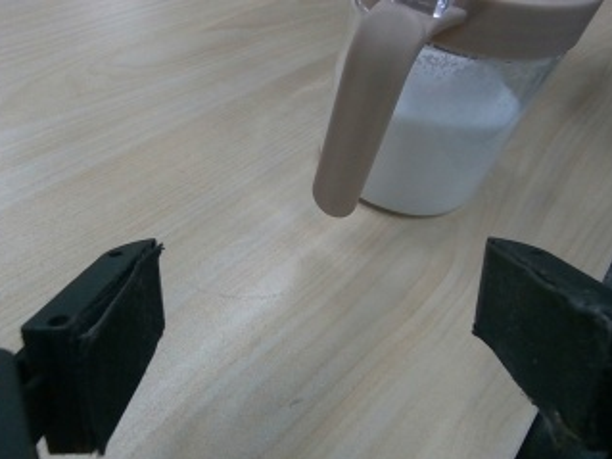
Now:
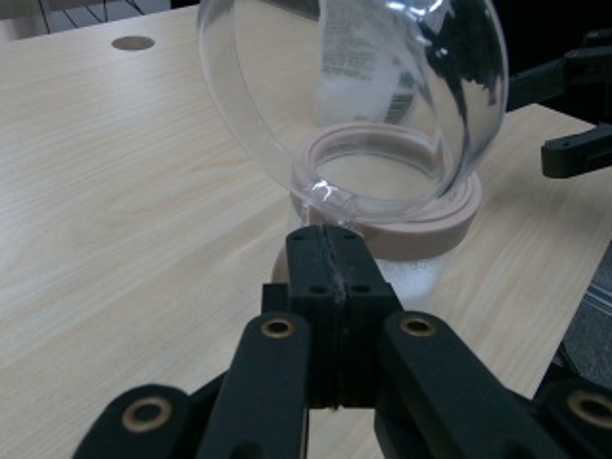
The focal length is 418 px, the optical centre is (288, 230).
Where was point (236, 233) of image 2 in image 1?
[263, 92]
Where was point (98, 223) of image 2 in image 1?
[101, 75]
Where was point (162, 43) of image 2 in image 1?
out of view
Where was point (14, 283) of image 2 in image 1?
[3, 128]
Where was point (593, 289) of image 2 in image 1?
hidden
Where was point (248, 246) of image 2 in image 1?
[278, 106]
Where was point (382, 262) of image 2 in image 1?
[476, 64]
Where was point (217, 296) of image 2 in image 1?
[246, 152]
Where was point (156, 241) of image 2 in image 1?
[170, 95]
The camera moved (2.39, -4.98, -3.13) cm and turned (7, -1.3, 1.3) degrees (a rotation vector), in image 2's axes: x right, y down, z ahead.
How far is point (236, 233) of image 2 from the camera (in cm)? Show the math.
In image 1: (263, 92)
Lens distortion: small
Without the rotation = (263, 92) rotated by (-7, 1.3, -1.3) degrees = (271, 147)
Parallax in y = 147 − 233 = -86 px
Pixels from centre = 147 − 230 = -83 px
Depth = (focal length × move down − pixels from centre × move ahead) / parallax = (418 × (-4.98) − (-83) × (-3.13)) / (-86) = (-2081.64 − 259.79) / (-86) = -2341.43 / (-86) = 27.2 cm
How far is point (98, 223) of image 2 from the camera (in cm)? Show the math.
In image 1: (101, 75)
Lens distortion: small
Without the rotation = (101, 75) rotated by (-7, 1.3, -1.3) degrees = (116, 136)
Parallax in y = 136 − 223 = -87 px
Pixels from centre = 136 − 230 = -94 px
Depth = (focal length × move down − pixels from centre × move ahead) / parallax = (418 × (-4.98) − (-94) × (-3.13)) / (-87) = (-2081.64 − 294.22) / (-87) = -2375.86 / (-87) = 27.3 cm
